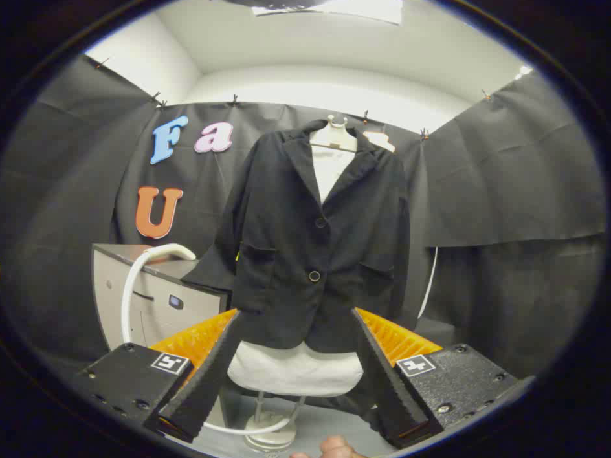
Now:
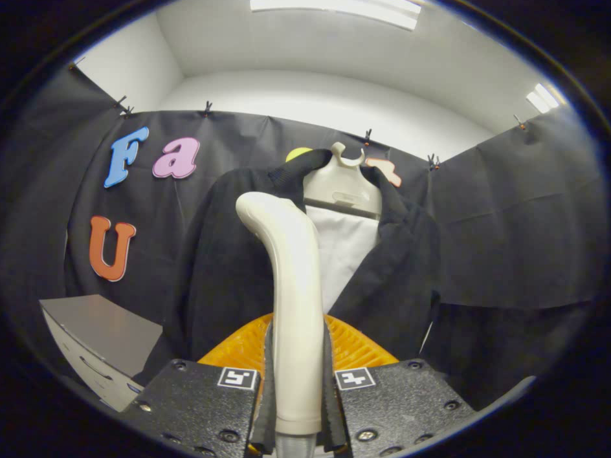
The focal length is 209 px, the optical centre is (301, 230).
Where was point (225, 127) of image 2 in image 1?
[251, 113]
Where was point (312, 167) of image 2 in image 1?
[315, 128]
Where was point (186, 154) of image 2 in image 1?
[223, 134]
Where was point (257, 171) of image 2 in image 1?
[280, 131]
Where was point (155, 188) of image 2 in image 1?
[197, 161]
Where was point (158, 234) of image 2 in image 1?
[202, 194]
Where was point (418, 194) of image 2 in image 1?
[411, 158]
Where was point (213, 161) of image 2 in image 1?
[244, 138]
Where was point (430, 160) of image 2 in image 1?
[422, 133]
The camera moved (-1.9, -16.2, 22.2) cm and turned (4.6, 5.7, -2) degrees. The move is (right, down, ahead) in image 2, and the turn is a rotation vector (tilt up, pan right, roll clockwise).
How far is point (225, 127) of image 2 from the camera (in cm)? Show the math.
Same point in image 1: (251, 113)
Lens distortion: too large to triangulate
Estimated depth ≈ 74.3 cm
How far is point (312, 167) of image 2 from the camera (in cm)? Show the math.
Same point in image 1: (315, 128)
Lens distortion: too large to triangulate
Estimated depth ≈ 30.4 cm
